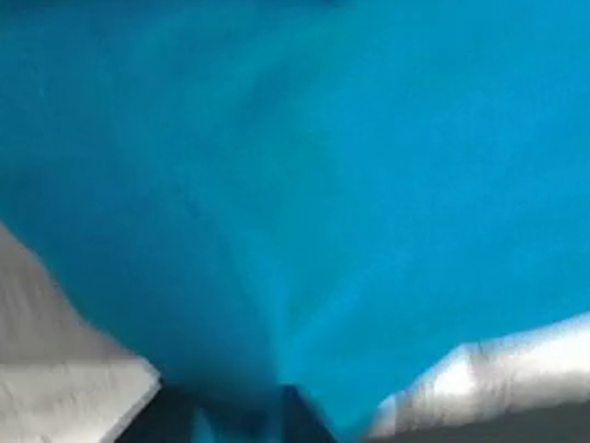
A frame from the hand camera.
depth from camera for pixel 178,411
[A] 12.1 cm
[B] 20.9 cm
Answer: A
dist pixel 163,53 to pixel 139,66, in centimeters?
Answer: 0.3 cm
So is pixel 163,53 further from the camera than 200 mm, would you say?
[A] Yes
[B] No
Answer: B
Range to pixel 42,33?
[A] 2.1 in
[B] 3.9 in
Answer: B
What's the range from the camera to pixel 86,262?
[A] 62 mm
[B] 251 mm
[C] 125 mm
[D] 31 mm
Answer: C
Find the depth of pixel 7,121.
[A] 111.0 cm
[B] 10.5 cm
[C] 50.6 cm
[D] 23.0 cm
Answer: B
